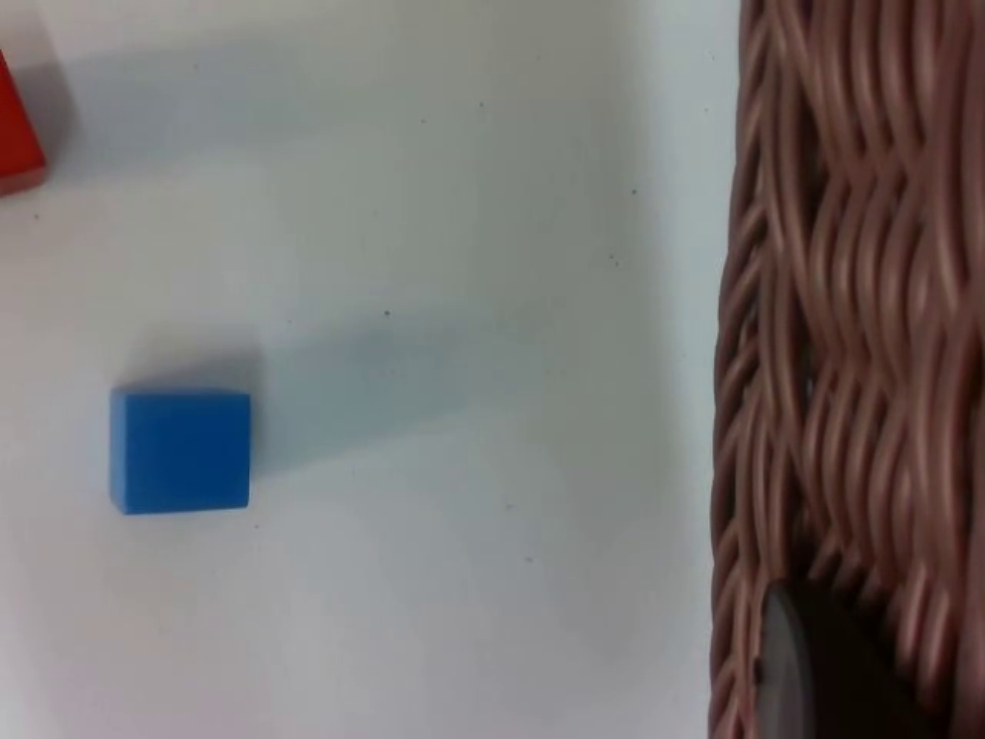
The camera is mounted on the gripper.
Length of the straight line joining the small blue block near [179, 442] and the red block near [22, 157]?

3 inches

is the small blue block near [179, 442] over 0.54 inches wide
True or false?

true

